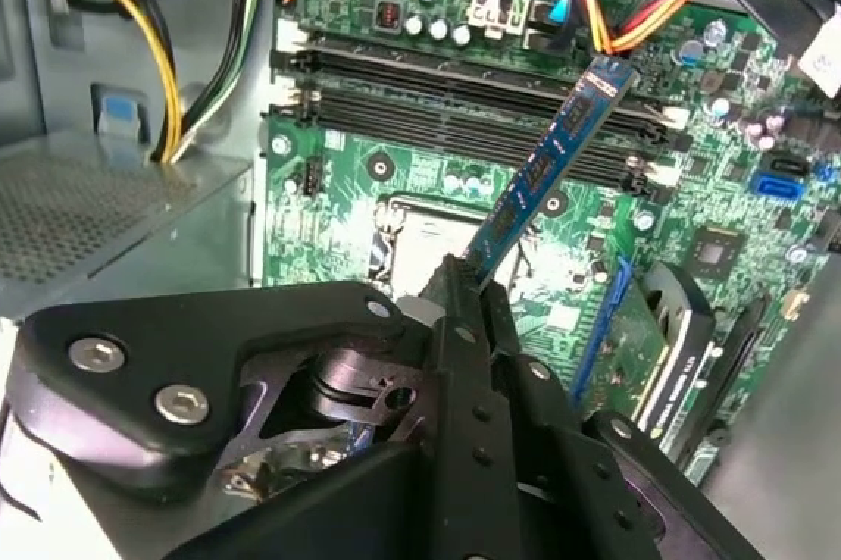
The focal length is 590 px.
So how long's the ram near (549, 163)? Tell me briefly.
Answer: 64 mm end to end.
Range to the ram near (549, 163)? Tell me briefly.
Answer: It's about 153 mm away.
